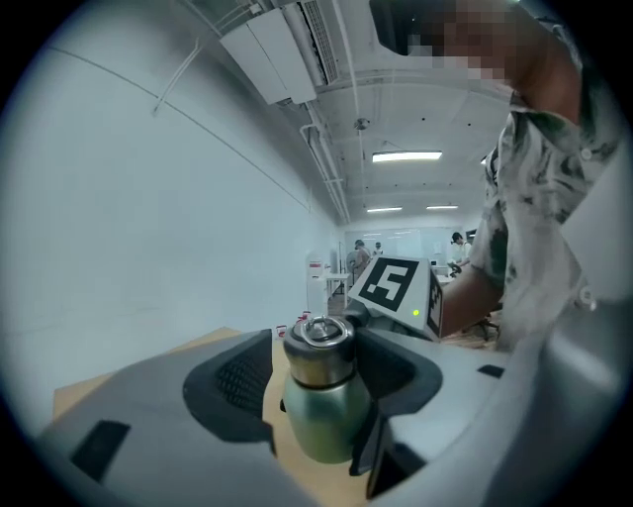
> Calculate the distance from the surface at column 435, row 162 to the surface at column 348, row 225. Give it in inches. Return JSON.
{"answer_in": 144.7}
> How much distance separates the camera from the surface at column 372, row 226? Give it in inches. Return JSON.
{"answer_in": 220.9}
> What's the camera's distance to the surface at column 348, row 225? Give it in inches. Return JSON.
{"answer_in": 228.9}
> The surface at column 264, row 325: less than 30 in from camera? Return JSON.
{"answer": false}
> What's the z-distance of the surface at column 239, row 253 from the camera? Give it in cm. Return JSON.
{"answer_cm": 114.9}
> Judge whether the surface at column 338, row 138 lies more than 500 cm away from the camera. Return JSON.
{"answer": false}
